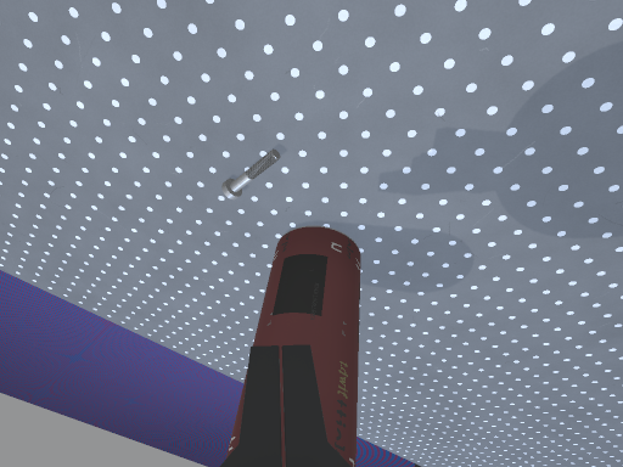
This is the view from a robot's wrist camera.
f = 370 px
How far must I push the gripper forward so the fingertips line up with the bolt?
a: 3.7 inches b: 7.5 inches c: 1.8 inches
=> a
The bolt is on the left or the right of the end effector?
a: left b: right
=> a
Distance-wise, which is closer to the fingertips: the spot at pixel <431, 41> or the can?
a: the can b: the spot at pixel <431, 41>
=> a
